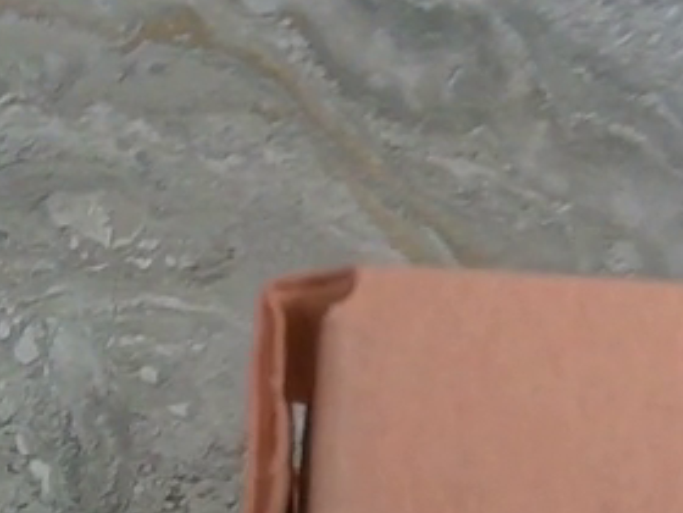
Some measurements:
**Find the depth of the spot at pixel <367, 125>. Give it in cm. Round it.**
It's 16 cm away.

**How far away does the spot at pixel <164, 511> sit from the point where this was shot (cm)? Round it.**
Around 14 cm.

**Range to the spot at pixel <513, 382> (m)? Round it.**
0.05 m.

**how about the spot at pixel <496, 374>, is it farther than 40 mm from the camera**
Yes.

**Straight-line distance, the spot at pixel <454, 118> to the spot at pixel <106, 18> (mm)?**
Looks like 59 mm.

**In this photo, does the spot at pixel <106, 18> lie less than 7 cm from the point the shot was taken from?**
No.

